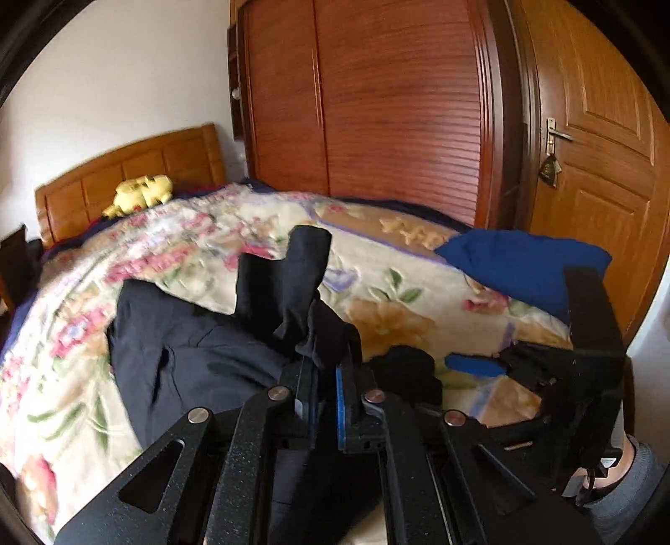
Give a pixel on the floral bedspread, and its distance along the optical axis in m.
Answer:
(188, 255), 0.690 m

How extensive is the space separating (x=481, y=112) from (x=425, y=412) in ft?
2.488

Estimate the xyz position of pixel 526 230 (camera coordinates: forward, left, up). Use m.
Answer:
(0.927, -0.917, 0.243)

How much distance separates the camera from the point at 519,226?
947mm

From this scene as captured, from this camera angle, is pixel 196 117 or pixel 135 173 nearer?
pixel 135 173

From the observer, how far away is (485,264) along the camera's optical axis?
0.417 meters

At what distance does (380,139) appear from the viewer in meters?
0.788

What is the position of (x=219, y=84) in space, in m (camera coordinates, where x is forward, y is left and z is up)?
(1.342, 0.794, 1.440)

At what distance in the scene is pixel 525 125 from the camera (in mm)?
717

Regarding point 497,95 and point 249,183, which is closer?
point 497,95

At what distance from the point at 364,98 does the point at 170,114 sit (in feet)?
4.486

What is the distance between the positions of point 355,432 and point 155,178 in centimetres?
166.6

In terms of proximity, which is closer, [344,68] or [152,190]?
[344,68]

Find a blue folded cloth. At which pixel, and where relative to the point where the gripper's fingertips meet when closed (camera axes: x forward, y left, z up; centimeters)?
[519,259], offset (25.7, -35.6, 7.8)

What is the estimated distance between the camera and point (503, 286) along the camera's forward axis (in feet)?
1.270

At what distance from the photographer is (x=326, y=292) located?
475 mm

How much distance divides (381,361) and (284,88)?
129.3 cm

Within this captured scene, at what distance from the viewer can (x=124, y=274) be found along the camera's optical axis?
62.5 cm

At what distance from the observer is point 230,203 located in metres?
1.129

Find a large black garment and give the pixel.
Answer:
[188,361]
